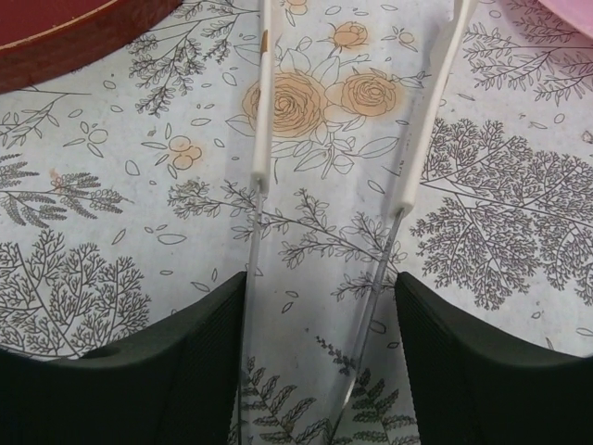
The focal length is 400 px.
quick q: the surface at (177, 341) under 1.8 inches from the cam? nope
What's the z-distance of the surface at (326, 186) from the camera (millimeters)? 171 millimeters
